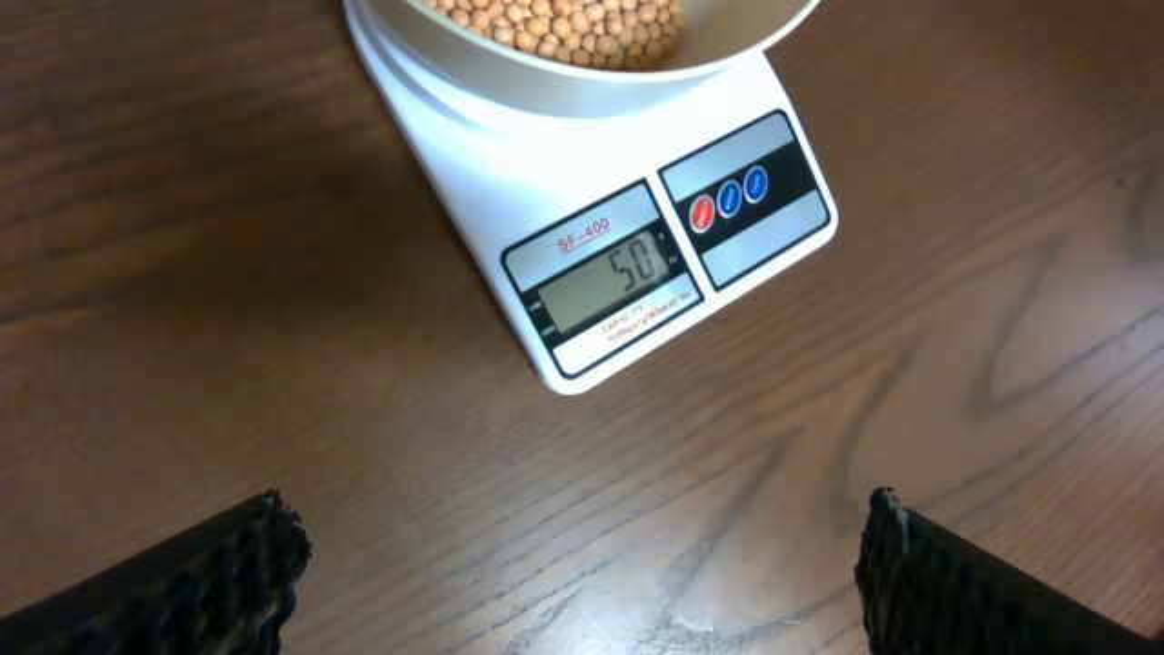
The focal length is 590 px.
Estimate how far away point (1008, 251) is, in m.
0.30
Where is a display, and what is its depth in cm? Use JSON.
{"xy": [628, 270], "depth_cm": 23.1}
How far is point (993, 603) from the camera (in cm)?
6.8
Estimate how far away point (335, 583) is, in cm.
20.9
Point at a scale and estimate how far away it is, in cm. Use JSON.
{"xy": [632, 215], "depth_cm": 23.2}
